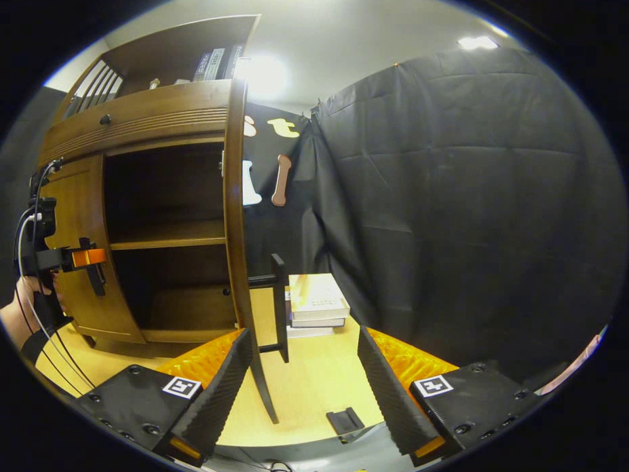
How far is it from pixel (309,314) over to pixel (232,327) (inches)? Answer in JSON.
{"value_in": 8.9}
What distance separates pixel (291,96) from the camera (inches)? Answer in JSON.
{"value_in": 57.4}
how far pixel (288,360) from pixel (293,106)
Report lengths in inches. Answer in JSON.
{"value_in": 75.1}
how far is it pixel (387,236) to pixel (290,173)
Report lengths in inches. Answer in JSON.
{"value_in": 29.4}
depth of pixel (387,236)
Report lengths in inches. Answer in JSON.
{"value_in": 37.2}
Quick one: depth of pixel (288,360) (inches)? Answer in JSON.
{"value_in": 8.0}
distance from camera to pixel (293,106) (inches)? Answer in JSON.
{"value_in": 59.6}
